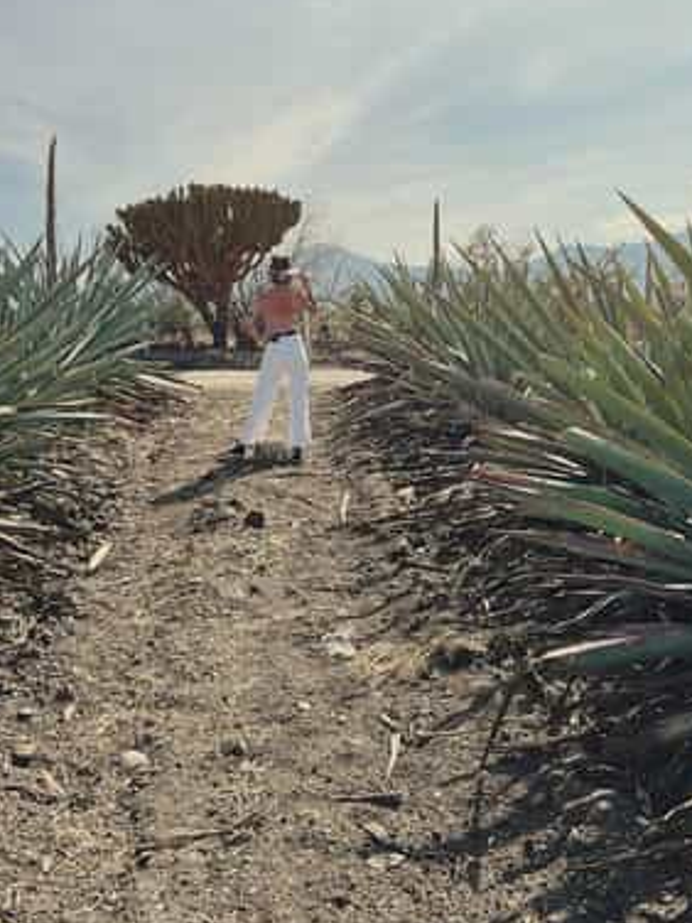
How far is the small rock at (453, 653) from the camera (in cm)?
269.5
